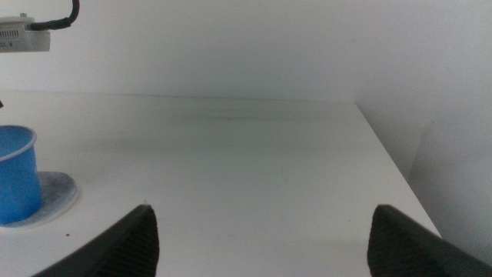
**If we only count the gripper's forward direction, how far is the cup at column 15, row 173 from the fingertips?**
The approach-axis offset between the TCP and the cup at column 15, row 173 is 191mm.

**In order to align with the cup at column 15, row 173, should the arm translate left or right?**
Compared with the jaws, the cup at column 15, row 173 is off to the left.

